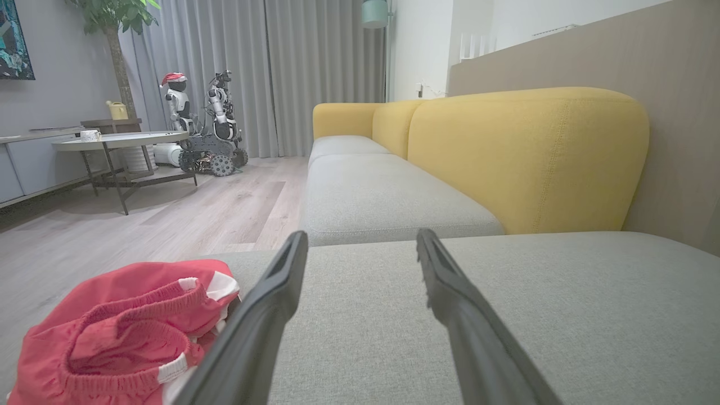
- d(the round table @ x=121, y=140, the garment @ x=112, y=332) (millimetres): 1962
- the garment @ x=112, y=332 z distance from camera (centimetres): 19.6
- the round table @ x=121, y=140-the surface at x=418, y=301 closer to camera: surface at x=418, y=301
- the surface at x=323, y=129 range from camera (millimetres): 2868
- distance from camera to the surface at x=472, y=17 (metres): 1.710
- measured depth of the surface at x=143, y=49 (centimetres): 310.8
